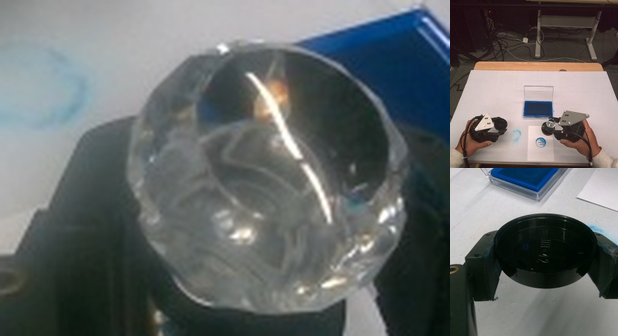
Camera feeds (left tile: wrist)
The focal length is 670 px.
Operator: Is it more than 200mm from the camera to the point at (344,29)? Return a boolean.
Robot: true
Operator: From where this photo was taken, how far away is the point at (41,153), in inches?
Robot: 9in
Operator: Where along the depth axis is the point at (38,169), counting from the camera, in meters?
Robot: 0.23m
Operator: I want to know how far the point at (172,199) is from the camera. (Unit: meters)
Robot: 0.09m
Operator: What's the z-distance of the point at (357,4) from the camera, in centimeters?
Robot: 31cm
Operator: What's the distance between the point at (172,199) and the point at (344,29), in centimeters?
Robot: 23cm
